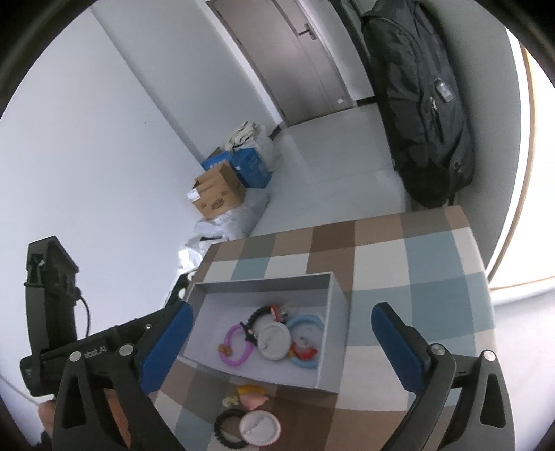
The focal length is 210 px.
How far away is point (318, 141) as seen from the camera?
165.4 centimetres

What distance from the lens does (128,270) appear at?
0.847 metres

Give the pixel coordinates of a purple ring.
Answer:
(236, 350)

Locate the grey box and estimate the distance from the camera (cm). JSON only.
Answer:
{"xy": [338, 295], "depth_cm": 18.0}

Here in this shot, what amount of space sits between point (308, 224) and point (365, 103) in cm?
183.5

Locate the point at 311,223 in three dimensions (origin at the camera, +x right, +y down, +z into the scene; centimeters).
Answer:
(13.4, -8.1, 100.0)

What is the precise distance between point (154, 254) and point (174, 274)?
0.553 ft

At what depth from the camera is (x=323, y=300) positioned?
0.695ft

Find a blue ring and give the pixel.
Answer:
[308,364]

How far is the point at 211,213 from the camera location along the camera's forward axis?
119.8 cm

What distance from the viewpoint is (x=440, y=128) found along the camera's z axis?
0.807 ft

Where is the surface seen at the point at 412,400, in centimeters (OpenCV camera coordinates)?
(10.7, 13.3, 11.6)

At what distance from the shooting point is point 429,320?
0.156 meters

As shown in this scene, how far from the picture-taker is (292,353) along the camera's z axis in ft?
0.638

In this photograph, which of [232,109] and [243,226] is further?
[232,109]

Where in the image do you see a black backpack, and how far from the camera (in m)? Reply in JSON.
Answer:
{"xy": [423, 97], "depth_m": 0.223}

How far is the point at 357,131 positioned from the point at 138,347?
181.9 centimetres

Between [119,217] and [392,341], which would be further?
[119,217]

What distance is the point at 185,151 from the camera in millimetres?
1180

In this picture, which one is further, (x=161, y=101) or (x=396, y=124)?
(x=161, y=101)

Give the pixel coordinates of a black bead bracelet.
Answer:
(227, 425)

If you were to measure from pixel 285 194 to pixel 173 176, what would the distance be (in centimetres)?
69.4
